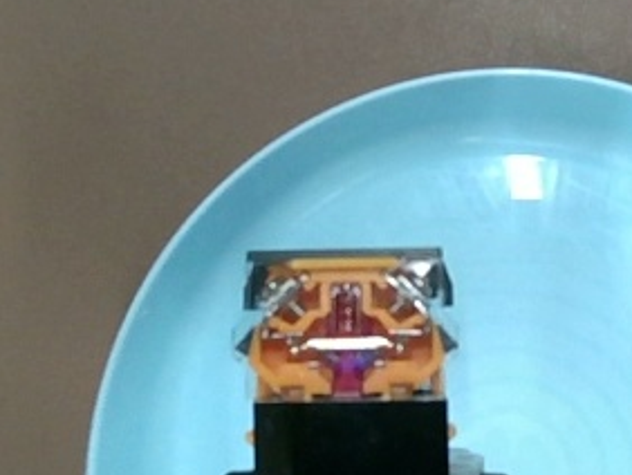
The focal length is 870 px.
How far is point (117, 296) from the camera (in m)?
0.213
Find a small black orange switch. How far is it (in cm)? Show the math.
Location: (348, 404)
Endpoints: (257, 465), (449, 453)
Size in pixels = √((449 − 257)² + (465 − 453)²) = 192 px
True size ≈ 3.1 cm
Distance from the camera = focal length × true size ÷ size in pixels = 870 × 3.1 ÷ 192 = 14.0 cm
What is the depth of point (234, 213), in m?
0.197
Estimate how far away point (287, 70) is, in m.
0.217
